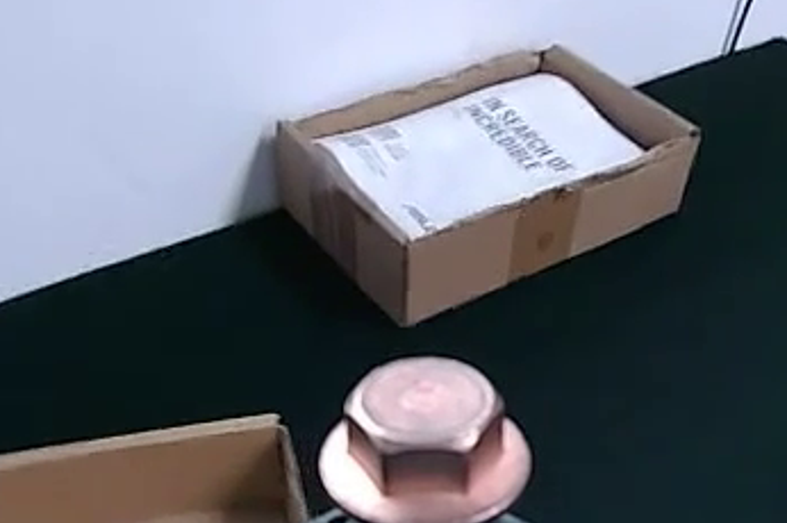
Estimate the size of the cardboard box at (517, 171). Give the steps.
Physical size: about 20.1 cm
Opposite edges: (313, 234), (685, 120)
Size in the image = sqrt((685 - 313)^2 + (234 - 120)^2) = 389 px
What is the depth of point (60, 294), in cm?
45.7
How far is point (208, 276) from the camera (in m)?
0.480
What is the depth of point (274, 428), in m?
0.358
